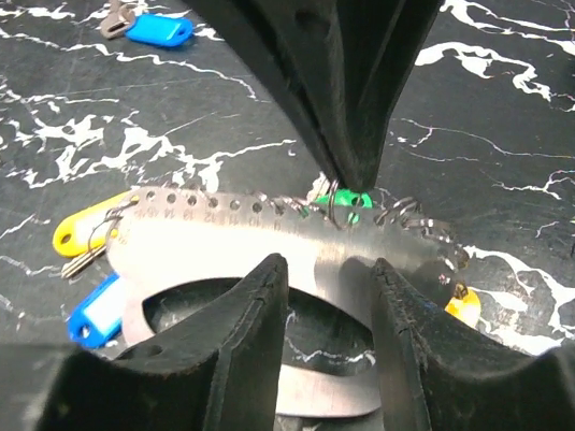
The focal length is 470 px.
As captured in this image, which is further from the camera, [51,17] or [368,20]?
[51,17]

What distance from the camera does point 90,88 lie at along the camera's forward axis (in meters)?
0.288

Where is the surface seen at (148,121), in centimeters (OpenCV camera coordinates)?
(-7.7, -5.2, 26.8)

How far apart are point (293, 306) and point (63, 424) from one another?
17.3cm

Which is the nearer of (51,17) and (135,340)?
(135,340)

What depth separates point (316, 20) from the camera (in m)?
0.103

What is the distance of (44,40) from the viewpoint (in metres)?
0.314

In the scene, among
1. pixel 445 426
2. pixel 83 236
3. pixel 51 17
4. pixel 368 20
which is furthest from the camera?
pixel 51 17

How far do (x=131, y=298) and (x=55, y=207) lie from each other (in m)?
0.077

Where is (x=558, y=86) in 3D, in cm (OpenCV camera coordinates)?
(15.0, -7.1, 24.1)

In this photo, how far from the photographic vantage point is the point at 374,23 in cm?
13.0

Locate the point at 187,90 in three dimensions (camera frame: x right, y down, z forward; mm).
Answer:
(-57, -72, 276)

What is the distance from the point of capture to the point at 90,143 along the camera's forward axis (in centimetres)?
26.7

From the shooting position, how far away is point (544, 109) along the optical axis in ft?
0.771

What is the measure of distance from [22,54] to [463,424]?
345 millimetres

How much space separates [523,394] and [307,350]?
0.543 feet

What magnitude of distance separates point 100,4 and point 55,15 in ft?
0.101

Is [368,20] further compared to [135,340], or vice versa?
[135,340]

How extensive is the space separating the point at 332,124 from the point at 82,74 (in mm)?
218

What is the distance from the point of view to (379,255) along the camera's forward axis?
6.89 inches

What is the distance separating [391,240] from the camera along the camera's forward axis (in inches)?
6.86

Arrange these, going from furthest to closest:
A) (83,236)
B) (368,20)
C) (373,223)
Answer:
(83,236) > (373,223) > (368,20)

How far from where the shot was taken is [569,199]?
20.9 cm
